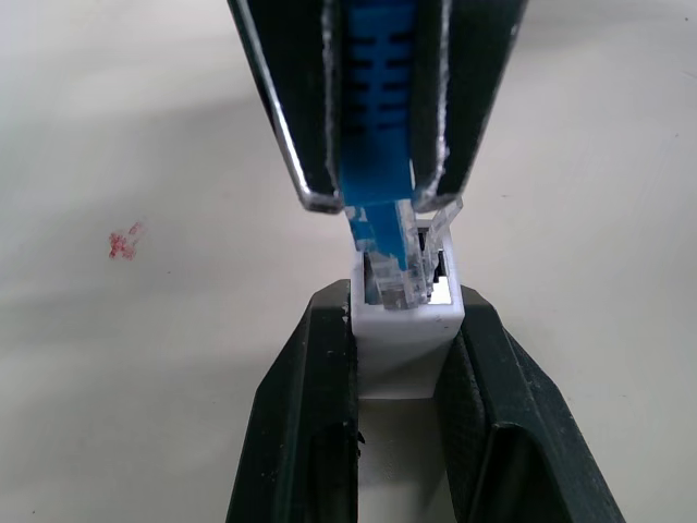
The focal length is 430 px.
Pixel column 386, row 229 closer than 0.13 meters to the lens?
Yep
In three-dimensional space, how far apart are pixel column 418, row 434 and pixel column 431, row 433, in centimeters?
0.3 centimeters
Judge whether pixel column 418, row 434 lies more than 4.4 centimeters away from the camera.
Yep
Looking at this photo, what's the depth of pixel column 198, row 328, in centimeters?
10.5 centimeters
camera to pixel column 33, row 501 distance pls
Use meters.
0.085 meters
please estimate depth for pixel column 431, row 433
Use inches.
3.4 inches
